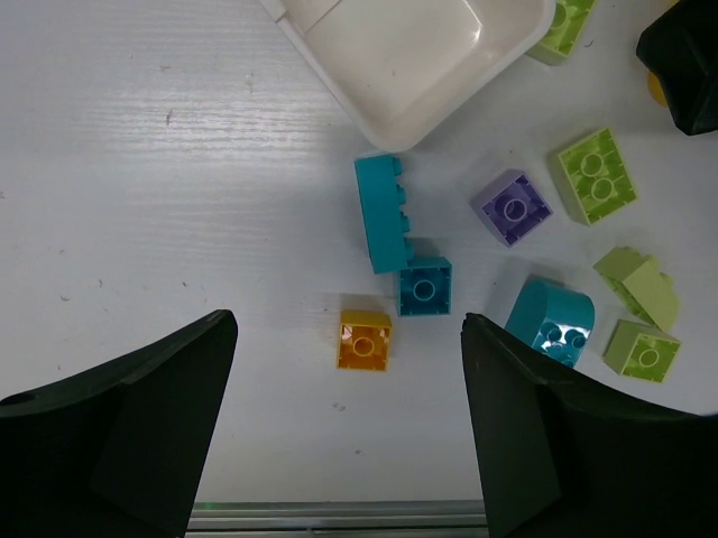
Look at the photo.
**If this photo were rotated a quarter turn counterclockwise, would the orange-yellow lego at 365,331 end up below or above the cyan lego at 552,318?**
Below

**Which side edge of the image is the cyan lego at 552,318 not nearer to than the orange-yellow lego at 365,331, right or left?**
Left

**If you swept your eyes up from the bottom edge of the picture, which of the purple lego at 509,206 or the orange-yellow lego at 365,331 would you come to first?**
The orange-yellow lego

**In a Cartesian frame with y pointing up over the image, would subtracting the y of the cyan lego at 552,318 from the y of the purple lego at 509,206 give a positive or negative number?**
Positive

